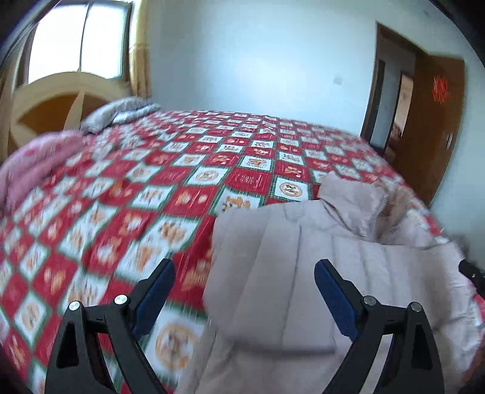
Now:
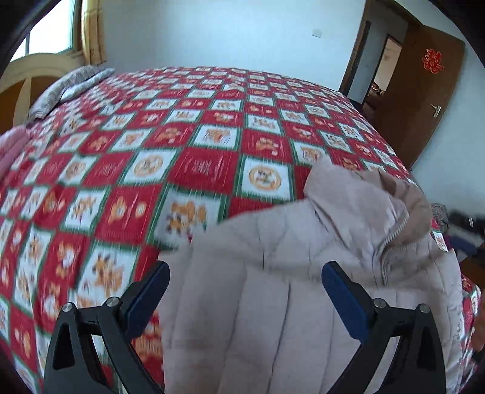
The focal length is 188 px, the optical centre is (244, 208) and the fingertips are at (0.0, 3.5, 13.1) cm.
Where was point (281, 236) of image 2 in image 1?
[300, 215]
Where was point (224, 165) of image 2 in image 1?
[262, 179]
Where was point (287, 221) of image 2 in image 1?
[304, 207]
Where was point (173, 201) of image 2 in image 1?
[227, 195]
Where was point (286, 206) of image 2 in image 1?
[304, 201]
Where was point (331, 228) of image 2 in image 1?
[336, 215]
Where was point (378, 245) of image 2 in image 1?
[369, 221]
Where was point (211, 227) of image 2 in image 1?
[252, 210]
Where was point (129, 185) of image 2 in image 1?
[192, 185]
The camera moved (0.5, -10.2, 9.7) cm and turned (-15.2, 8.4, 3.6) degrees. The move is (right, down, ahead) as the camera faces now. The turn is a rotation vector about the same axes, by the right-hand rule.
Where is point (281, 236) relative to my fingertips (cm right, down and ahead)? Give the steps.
In image 1: (300, 215)
Lens distortion: small
With the camera's turn undone = (300, 215) rotated by (15.2, -8.4, -3.6) degrees = (271, 162)
Shift in y = 162 - 236 = -74 px
Pixels from centre = 162 - 208 = -46 px
Depth = (focal length × move down - pixels from centre × move ahead) / shift = (188 × (-10.2) - (-46) × 9.7) / (-74) = (-1917.6 - (-446.2)) / (-74) = -1471.4 / (-74) = 19.9 cm
Right of the camera = (x - centre x) × depth / focal length = (281 - 244) × 19.9 / 188 = 3.9 cm
Down from the camera = (y - centre y) × depth / focal length = (236 - 208) × 19.9 / 188 = 3.0 cm
From the fingertips = (right, down, depth) - fingertips = (3.9, 3.0, 19.9) - (0.0, 3.5, 13.1) = (3.9, -0.5, 6.8) cm
Between the fingers? no
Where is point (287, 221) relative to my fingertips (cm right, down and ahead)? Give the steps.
In image 1: (304, 207)
Lens distortion: small
With the camera's turn undone = (304, 207) rotated by (15.2, -8.4, -3.6) degrees = (275, 154)
Shift in y = 154 - 221 = -67 px
Pixels from centre = 154 - 208 = -54 px
Depth = (focal length × move down - pixels from centre × move ahead) / shift = (188 × (-10.2) - (-54) × 9.7) / (-67) = (-1917.6 - (-523.8)) / (-67) = -1393.8 / (-67) = 20.8 cm
Right of the camera = (x - centre x) × depth / focal length = (287 - 244) × 20.8 / 188 = 4.8 cm
Down from the camera = (y - centre y) × depth / focal length = (221 - 208) × 20.8 / 188 = 1.4 cm
From the fingertips = (right, down, depth) - fingertips = (4.8, 1.4, 20.8) - (0.0, 3.5, 13.1) = (4.8, -2.1, 7.7) cm
Between the fingers? no
